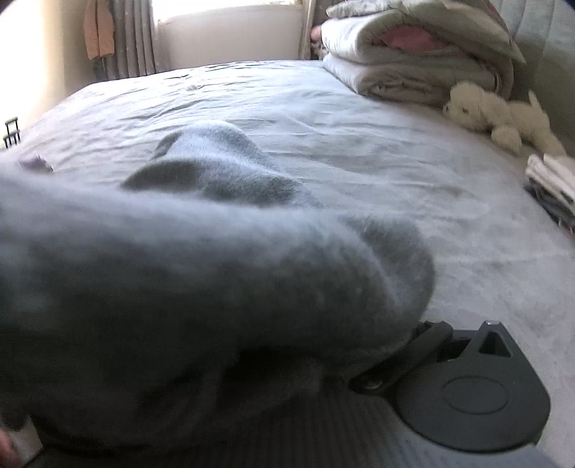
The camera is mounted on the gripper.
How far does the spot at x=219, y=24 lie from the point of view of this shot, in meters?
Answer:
1.73
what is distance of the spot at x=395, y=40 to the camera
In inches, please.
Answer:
19
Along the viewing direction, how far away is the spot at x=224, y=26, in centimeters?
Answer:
174
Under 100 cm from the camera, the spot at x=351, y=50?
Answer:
Yes.
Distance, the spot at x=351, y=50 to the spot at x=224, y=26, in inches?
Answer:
77
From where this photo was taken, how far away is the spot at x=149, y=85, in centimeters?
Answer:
86
